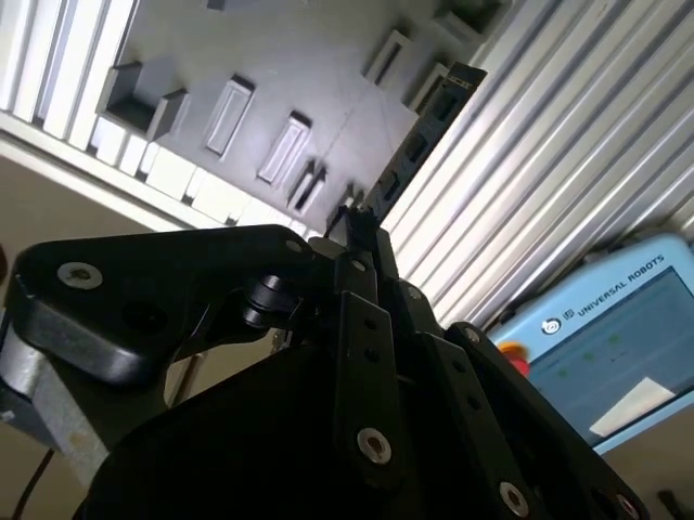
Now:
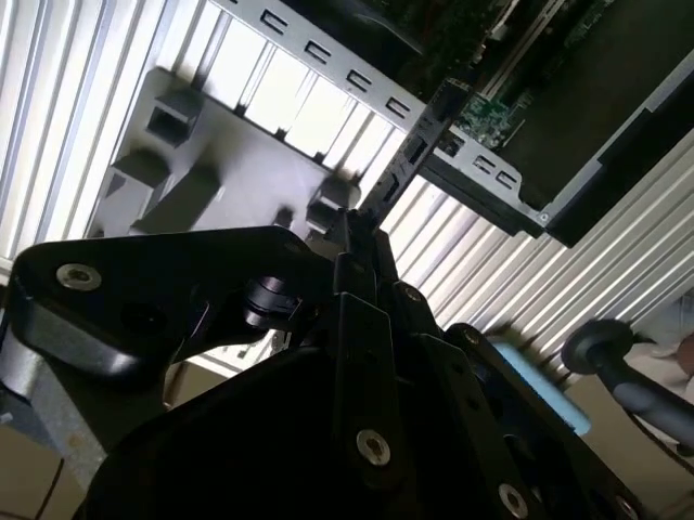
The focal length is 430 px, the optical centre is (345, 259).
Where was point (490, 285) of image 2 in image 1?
[656, 155]
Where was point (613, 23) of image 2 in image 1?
out of view
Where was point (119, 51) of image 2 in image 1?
out of view
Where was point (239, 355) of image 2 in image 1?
hidden
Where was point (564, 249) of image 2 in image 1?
out of view
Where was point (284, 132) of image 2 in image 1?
out of view
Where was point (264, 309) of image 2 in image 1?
on the gripper
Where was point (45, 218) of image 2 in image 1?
[57, 44]
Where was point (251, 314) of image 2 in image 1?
on the gripper
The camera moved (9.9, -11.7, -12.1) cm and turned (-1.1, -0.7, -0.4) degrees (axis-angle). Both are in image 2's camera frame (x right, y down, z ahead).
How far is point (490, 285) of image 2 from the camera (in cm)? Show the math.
Same point in image 1: (656, 155)
Lens distortion: small
Corrected for the turn = (656, 155) rotated by (1.1, 0.7, 0.4) degrees = (666, 147)
Disparity in x = 666 - 490 = 176 px
Pixels from centre = 666 - 345 = 321 px
Depth = (focal length * move right - pixels from centre * move ahead) / disparity = (430 * 9.9 - 321 * (-12.1)) / 176 = (4257 - (-3884.1)) / 176 = 8141.1 / 176 = 46.3 cm
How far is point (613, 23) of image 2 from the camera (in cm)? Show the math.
Same point in image 1: out of view, so can't triangulate
Depth by eye ~ 30.0 cm
